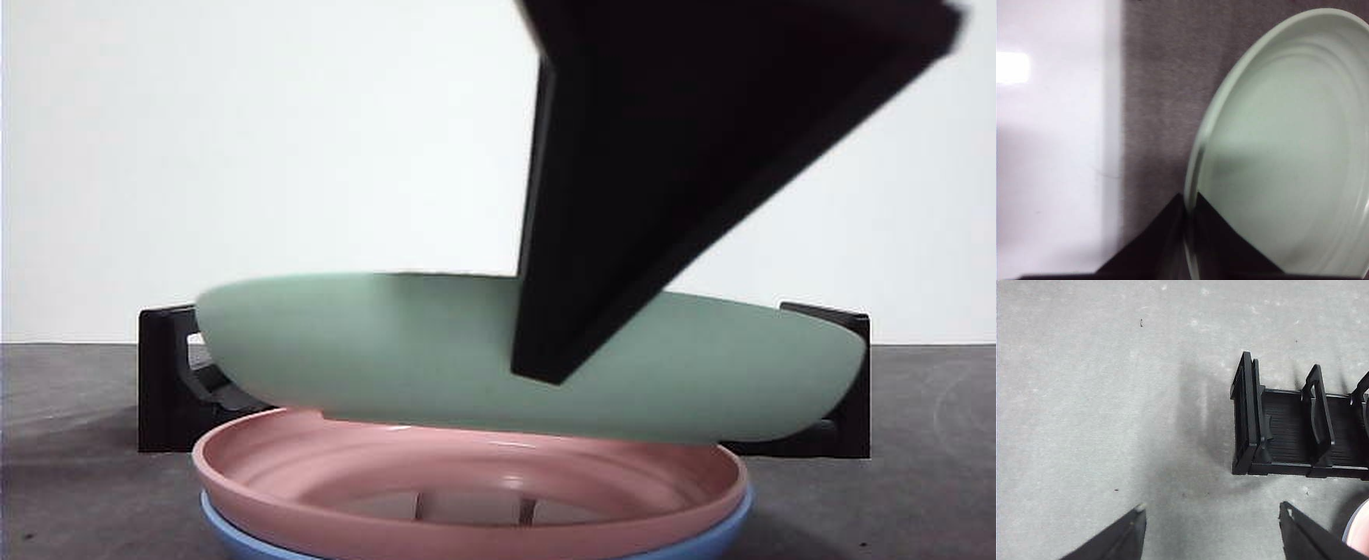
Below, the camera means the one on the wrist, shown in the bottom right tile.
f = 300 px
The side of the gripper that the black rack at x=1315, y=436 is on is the right.
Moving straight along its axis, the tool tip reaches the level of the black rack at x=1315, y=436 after 8.9 inches.
